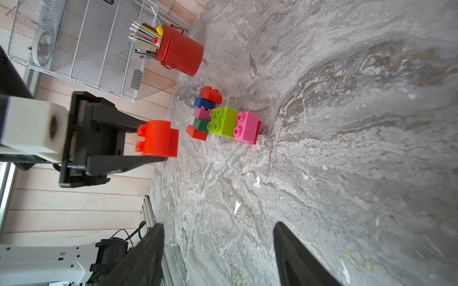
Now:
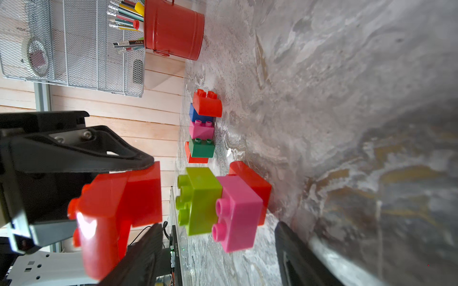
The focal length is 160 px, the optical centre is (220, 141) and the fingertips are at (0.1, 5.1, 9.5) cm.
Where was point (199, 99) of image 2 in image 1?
[208, 90]
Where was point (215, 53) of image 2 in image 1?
[215, 68]
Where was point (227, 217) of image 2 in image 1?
[243, 123]
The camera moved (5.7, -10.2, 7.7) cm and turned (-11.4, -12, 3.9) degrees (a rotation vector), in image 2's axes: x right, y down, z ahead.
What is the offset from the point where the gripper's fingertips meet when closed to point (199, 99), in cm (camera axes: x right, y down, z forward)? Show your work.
Same point in image 1: (208, 90)
Lens distortion: small, but non-square pixels can throw off triangulation
Estimated depth ≈ 20.8 cm
Right of the camera ≈ -2.7 cm
Down from the camera ≈ -5.1 cm
Offset = (right, down, depth) - fingertips = (-2.7, -5.1, 20.8) - (0.1, 5.1, 9.5) = (-2.8, -10.2, 11.3) cm
Would the fingertips close on that exact spot? no
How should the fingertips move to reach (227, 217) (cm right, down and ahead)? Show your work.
Same point in image 1: (243, 123)
Lens distortion: small
With the camera's turn undone = (243, 123) rotated by (11.4, 12, -3.9) degrees = (278, 85)
Parallax in y = 85 - 217 = -132 px
Pixels from centre = 85 - 141 = -56 px
Depth = (focal length · move down - pixels from centre · move ahead) / parallax = (160 · (-10.2) - (-56) · 7.7) / (-132) = (-1632 - (-431.2)) / (-132) = -1200.8 / (-132) = 9.1 cm
Right of the camera ≈ 0.4 cm
Down from the camera ≈ 4.1 cm
Offset = (right, down, depth) - fingertips = (0.4, 4.1, 9.1) - (0.1, 5.1, 9.5) = (0.3, -1.0, -0.4) cm
Would the fingertips close on that exact spot? maybe
